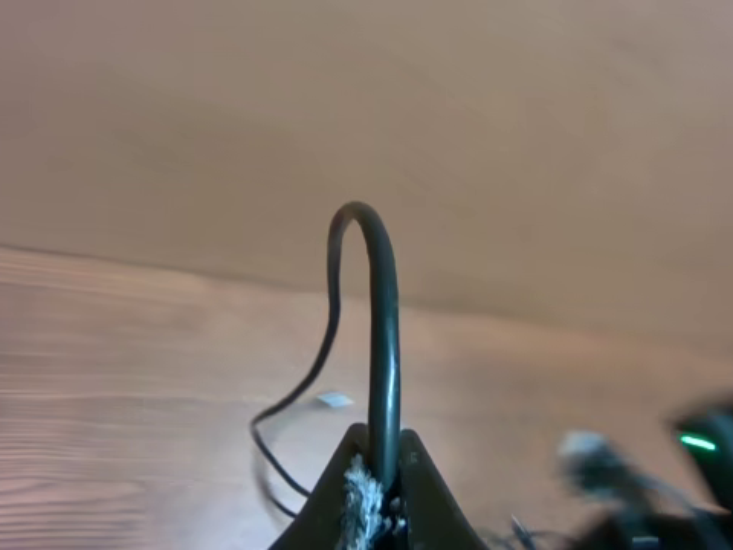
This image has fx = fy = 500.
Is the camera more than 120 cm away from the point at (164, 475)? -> No.
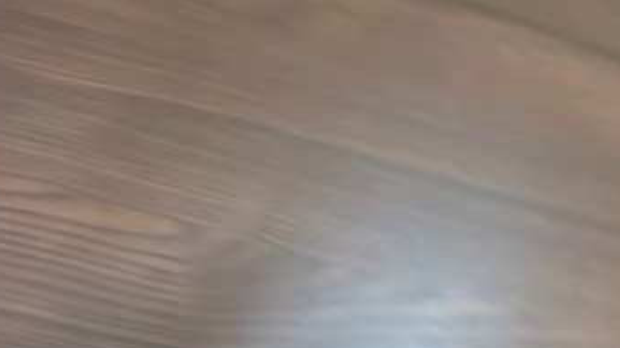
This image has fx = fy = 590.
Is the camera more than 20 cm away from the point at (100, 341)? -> Yes.
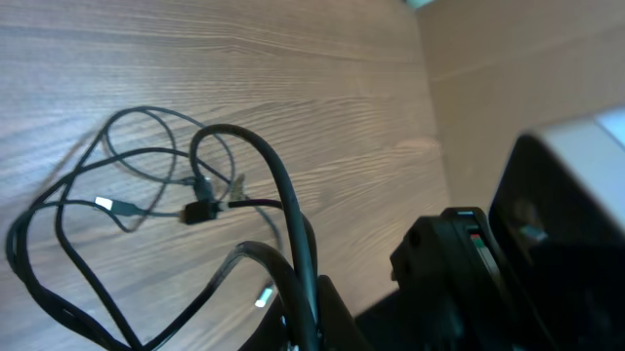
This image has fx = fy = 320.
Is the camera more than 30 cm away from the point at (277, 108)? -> Yes.
